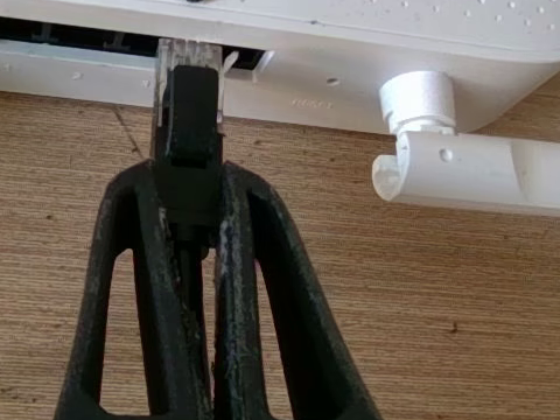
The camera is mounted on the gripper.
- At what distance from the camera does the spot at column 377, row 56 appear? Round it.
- 15 centimetres.
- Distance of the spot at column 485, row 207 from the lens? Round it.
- 16 centimetres.
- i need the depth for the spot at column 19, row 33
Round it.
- 14 centimetres.
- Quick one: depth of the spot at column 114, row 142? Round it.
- 16 centimetres.
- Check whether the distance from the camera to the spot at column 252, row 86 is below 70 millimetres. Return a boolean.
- False
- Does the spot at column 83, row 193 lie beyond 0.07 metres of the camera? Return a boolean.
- True
